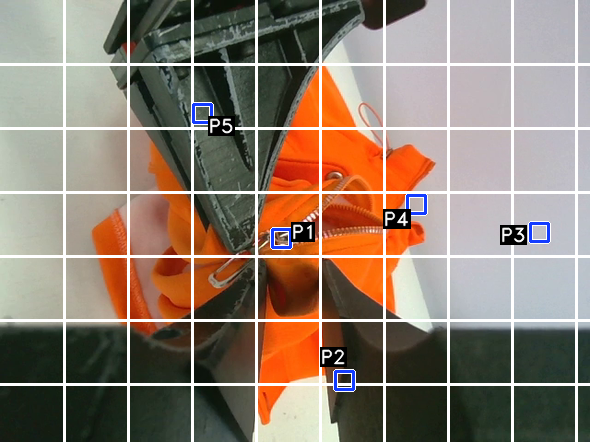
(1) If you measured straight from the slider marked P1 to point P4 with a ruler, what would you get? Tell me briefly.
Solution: 61.2 centimetres or so.
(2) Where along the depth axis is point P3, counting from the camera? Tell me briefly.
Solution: 60.3 centimetres, roughly.
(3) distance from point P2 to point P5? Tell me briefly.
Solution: Somewhere around 10.6 centimetres.
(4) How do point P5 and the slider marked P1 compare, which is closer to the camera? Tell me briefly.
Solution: Point P5, I think.
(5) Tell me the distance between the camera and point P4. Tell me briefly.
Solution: Maybe 72.0 centimetres.
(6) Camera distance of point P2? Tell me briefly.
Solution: About 7.4 centimetres from the camera.
